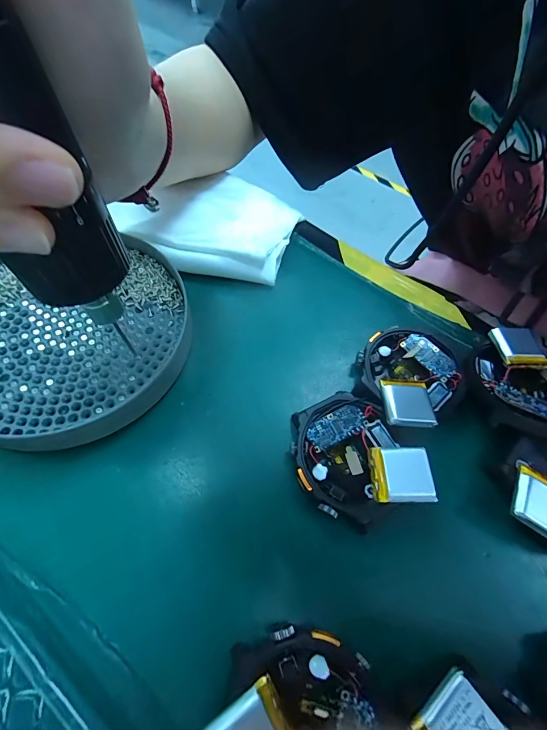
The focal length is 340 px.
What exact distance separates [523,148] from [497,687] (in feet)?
0.819

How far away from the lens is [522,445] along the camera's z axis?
0.485 feet

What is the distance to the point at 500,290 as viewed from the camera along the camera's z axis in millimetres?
310

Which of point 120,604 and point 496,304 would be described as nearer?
point 120,604

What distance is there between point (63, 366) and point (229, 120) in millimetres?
221

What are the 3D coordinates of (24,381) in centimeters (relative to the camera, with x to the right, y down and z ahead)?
(-10.9, 0.7, 14.9)

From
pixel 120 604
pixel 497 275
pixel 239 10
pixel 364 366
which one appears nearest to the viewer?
pixel 120 604

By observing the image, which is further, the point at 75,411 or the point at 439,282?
the point at 439,282

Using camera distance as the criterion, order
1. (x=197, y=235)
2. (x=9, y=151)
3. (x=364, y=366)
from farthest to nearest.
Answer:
(x=197, y=235) → (x=364, y=366) → (x=9, y=151)

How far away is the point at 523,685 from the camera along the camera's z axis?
0.361ft

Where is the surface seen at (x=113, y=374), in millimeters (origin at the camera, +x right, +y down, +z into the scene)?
(-72, 5, 154)

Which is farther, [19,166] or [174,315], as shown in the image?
[174,315]

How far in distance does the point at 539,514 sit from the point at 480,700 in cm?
6.5

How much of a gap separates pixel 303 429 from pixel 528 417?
0.099m

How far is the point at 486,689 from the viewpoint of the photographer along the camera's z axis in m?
0.107

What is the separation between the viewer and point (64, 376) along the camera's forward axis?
0.497ft

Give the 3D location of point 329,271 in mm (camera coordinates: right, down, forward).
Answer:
(35, -58, 211)

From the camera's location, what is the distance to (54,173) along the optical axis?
7.5 centimetres

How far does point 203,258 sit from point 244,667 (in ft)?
0.582

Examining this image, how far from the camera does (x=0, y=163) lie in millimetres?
68

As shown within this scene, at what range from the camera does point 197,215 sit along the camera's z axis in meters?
0.206

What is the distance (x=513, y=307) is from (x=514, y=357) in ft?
0.584

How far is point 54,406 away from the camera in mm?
144
